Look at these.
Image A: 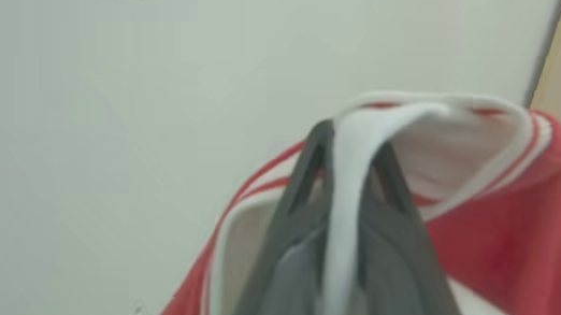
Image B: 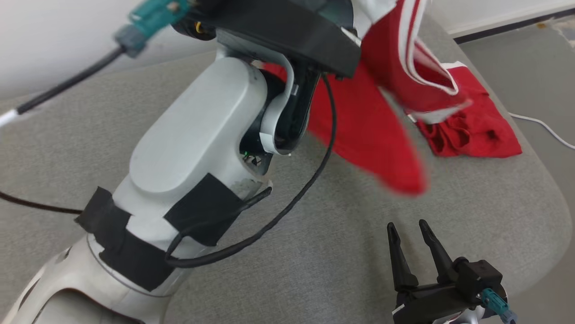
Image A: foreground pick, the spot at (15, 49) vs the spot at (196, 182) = spot at (15, 49)
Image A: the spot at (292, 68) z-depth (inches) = 25.2
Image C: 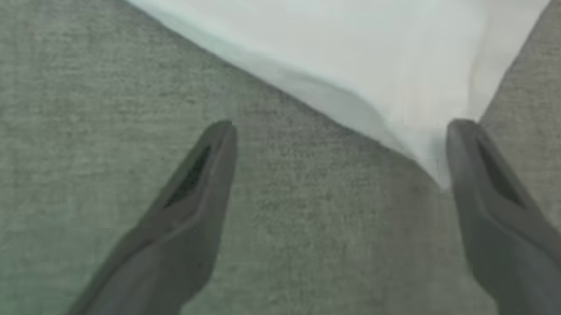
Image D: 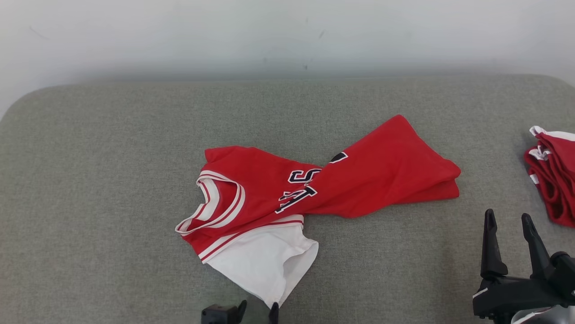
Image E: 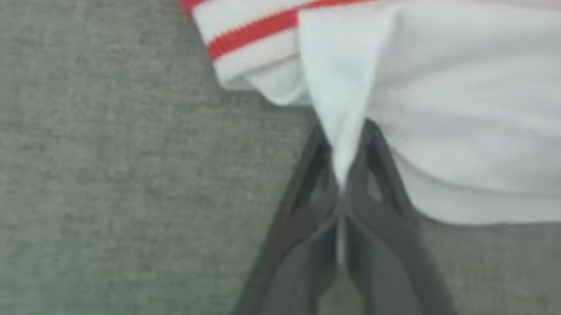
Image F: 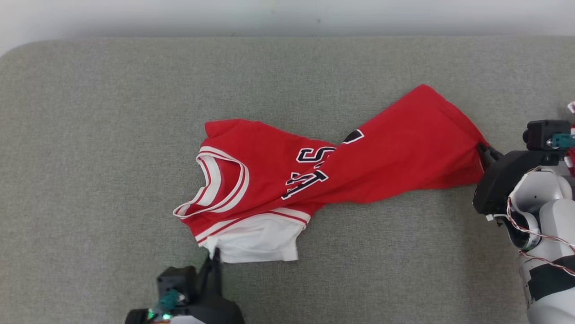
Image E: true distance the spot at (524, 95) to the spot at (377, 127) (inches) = 1.3
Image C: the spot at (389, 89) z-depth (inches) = 4.4
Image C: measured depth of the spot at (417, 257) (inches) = 4.5
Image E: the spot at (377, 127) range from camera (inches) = 3.8
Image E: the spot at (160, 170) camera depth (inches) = 4.1
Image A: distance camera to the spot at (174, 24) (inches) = 20.5
